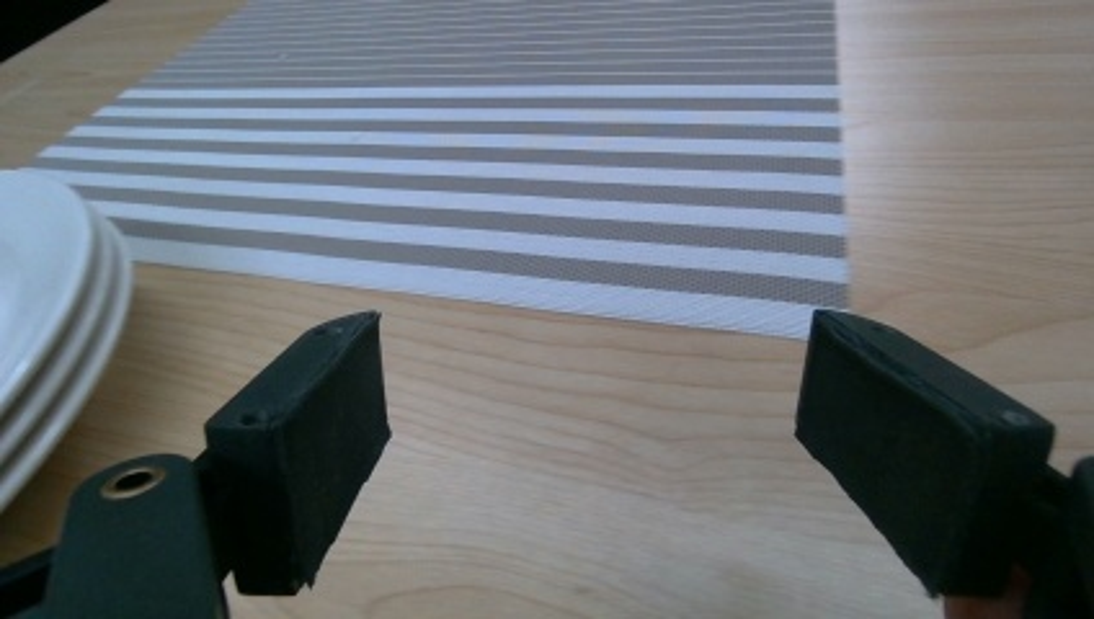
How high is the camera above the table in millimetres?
150
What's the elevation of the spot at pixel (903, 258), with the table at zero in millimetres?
0
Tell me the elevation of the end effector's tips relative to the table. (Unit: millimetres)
60
